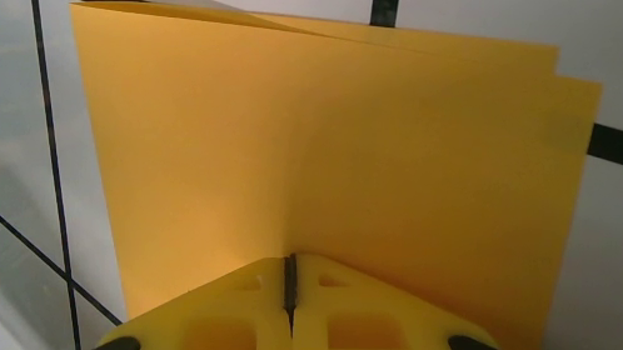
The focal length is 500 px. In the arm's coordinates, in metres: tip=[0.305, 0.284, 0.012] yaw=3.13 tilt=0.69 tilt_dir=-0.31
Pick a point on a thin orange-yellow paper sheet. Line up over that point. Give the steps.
Thin orange-yellow paper sheet: pixel (269, 135)
Going straight down, the gripper lands at: (298, 279)
Error right in the picture ~ -0.004 m
Error up in the picture ~ 0.029 m
Picture right, in the arm's axes = (cos(yaw), sin(yaw)) = (cos(3.13), sin(3.13)) = (-1.000, 0.012)
Picture up, in the arm's axes = (-sin(yaw), cos(yaw)) = (-0.012, -1.000)
Move = error right * picture right + error up * picture up = -0.004 * (-1.000, 0.012) + 0.029 * (-0.012, -1.000) = (0.004, -0.029) m
Goal = tip + move = (0.305, 0.284) + (0.004, -0.029) = (0.309, 0.255) m
Distance to move = sqrt(0.004**2 + (-0.029)**2) = 0.029 m
Lined up to begin with (within 0.02 m)? 0.029 >= 0.02, so no
